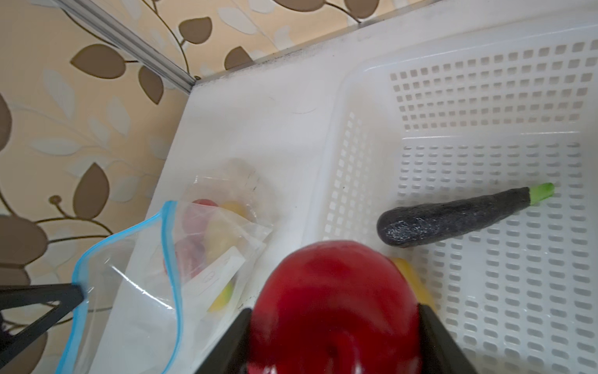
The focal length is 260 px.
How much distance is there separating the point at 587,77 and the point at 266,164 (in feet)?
1.336

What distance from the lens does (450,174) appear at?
0.276m

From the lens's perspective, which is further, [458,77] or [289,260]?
[458,77]

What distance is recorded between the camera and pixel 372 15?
1.464 ft

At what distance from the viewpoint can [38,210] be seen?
570mm

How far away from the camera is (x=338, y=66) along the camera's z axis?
439mm

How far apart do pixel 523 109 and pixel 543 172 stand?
6.1 centimetres

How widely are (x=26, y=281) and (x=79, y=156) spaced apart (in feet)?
0.744

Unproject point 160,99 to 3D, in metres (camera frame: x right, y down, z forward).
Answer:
(-0.356, -0.218, 0.741)

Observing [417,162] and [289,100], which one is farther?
[289,100]

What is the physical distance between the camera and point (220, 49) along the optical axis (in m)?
0.633

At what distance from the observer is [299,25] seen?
0.511 m

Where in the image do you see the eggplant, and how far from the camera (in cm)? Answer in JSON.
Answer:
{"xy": [458, 215], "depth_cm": 23.2}

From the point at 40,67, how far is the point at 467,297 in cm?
79.2

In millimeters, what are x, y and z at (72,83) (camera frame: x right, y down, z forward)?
(-459, -203, 606)

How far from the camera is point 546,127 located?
0.223 m

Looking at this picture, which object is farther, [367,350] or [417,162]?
[417,162]

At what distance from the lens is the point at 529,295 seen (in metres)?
0.209
